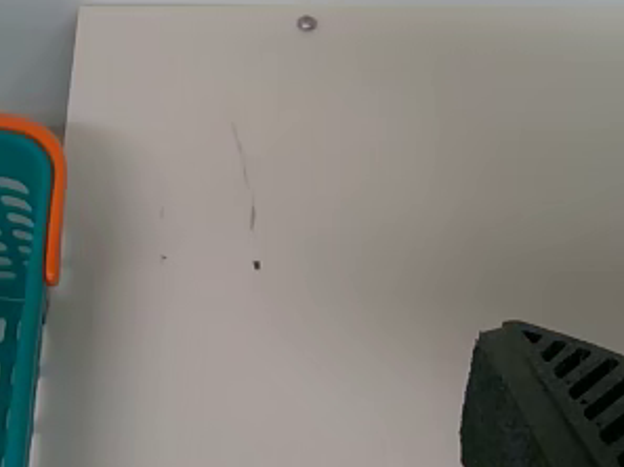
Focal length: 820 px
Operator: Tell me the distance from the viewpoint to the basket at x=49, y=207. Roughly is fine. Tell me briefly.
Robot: The basket at x=49, y=207 sits about 444mm away.
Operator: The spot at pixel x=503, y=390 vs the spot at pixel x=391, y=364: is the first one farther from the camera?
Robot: no
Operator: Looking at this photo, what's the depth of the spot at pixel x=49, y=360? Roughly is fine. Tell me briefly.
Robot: 464mm or so.
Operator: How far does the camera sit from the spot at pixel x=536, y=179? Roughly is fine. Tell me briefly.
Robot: The camera is 563mm from the spot at pixel x=536, y=179.
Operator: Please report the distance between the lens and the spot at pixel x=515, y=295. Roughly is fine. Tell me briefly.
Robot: Approximately 516mm.
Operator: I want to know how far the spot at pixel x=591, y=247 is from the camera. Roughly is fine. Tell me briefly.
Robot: Somewhere near 539mm.
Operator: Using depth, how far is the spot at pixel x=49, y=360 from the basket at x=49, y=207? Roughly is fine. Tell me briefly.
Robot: roughly 91mm
